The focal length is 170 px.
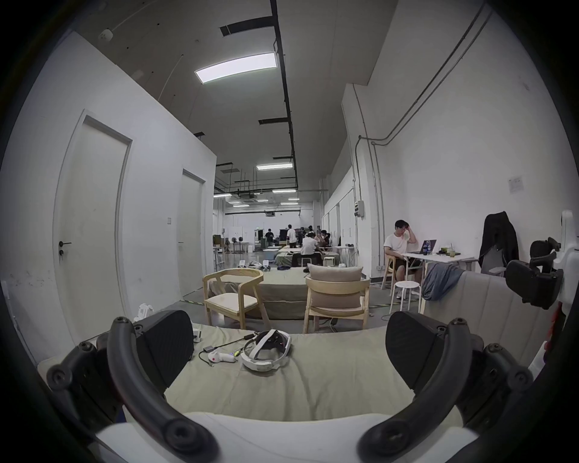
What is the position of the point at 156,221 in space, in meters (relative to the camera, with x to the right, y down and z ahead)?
(-1.904, -0.159, 1.974)

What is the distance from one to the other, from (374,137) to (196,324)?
4.70 metres

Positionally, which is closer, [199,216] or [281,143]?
[199,216]

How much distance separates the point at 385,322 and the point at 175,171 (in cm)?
372.6

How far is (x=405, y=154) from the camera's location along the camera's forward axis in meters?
2.73

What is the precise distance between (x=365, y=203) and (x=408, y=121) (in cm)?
207.2

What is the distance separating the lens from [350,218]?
491.7cm

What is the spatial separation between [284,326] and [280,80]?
5498mm

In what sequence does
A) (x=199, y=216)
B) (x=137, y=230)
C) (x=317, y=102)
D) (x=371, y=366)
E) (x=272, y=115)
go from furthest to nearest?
(x=272, y=115)
(x=317, y=102)
(x=199, y=216)
(x=137, y=230)
(x=371, y=366)

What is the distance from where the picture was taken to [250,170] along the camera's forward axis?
30.059 ft

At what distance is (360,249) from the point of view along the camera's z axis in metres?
4.14

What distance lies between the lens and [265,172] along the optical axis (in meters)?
8.59

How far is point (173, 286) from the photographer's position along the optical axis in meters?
2.27

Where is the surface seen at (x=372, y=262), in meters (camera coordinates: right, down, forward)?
(1.790, 0.669, 3.413)

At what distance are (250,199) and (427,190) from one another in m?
7.10

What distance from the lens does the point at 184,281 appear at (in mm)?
2616

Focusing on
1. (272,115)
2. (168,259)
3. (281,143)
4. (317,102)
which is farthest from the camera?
(281,143)

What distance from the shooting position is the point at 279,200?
7.94 m

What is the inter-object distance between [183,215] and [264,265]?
1.73 m

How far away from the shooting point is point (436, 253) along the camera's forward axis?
1.79m

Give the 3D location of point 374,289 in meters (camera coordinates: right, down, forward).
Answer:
(1.622, 1.103, 2.931)

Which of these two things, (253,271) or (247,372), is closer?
(247,372)
